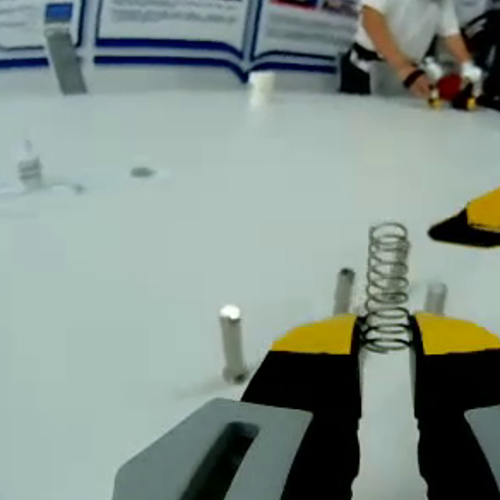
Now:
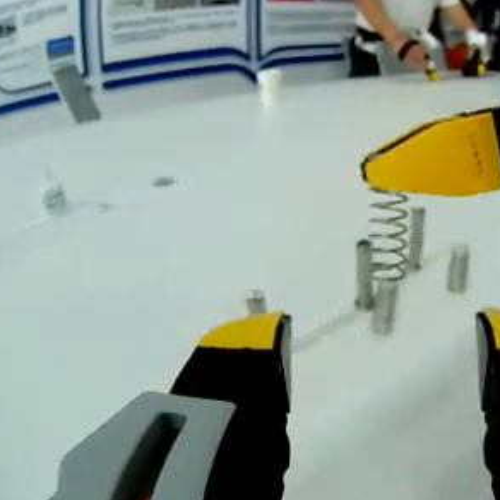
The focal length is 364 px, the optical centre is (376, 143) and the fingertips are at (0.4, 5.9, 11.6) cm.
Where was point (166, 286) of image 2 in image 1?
[137, 285]
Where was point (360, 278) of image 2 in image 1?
[337, 305]
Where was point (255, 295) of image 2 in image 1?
[231, 313]
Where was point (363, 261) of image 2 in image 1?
[343, 289]
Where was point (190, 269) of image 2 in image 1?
[163, 271]
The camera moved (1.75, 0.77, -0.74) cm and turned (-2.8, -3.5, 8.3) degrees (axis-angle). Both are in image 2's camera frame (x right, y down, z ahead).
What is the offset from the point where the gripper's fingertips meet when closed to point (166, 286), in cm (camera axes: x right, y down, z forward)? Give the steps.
Match in image 1: (137, 285)
Lens distortion: too large to triangulate
Depth ≈ 25.8 cm
Right of the camera ≈ -18.0 cm
Down from the camera ≈ 12.3 cm
Offset = (right, down, depth) - fingertips = (-18.0, 12.3, 25.8) - (0.4, 5.9, 11.6) = (-18.4, 6.4, 14.2) cm
Between the fingers? no
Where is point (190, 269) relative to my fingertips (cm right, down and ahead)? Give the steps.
Match in image 1: (163, 271)
Lens distortion: too large to triangulate
Depth ≈ 28.5 cm
Right of the camera ≈ -16.8 cm
Down from the camera ≈ 11.4 cm
Offset = (right, down, depth) - fingertips = (-16.8, 11.4, 28.5) - (0.4, 5.9, 11.6) = (-17.2, 5.5, 16.9) cm
Between the fingers? no
